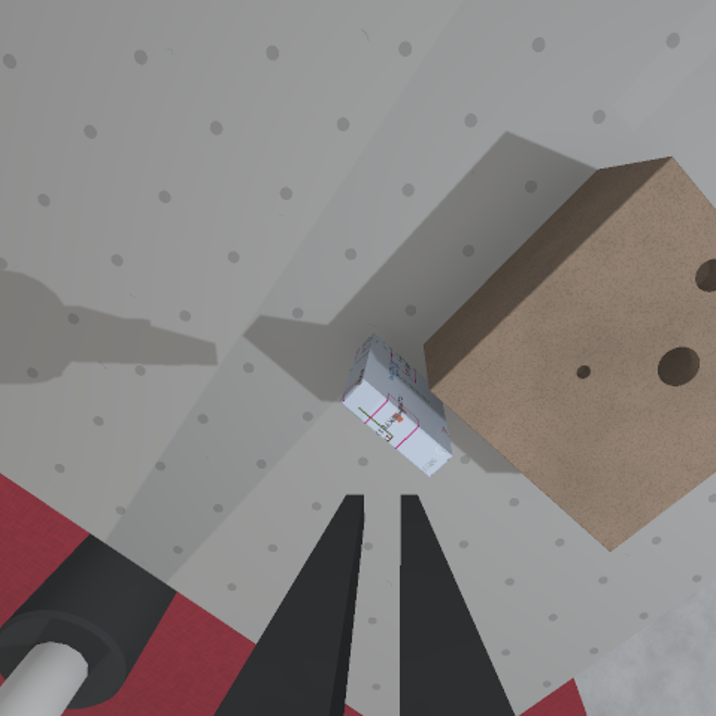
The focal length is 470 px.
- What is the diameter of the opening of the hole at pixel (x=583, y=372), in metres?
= 0.006
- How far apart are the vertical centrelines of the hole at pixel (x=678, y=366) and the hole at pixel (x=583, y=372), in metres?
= 0.040
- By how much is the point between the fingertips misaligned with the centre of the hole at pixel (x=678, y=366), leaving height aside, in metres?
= 0.128
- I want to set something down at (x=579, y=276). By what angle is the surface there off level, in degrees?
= 0
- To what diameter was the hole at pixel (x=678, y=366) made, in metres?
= 0.018
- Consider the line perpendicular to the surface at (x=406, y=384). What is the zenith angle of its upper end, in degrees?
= 90
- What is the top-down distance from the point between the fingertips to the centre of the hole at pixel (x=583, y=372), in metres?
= 0.089
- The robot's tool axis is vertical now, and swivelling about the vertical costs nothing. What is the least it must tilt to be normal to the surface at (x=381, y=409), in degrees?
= 1
